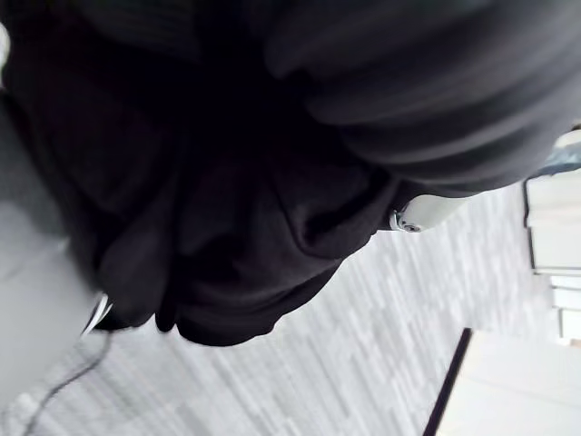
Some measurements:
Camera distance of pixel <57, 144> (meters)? 0.080
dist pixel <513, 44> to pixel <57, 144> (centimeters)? 11.0
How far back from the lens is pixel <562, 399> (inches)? 53.0
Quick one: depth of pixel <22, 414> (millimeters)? 533
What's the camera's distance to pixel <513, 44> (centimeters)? 3.9
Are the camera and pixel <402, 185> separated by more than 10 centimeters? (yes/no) No.
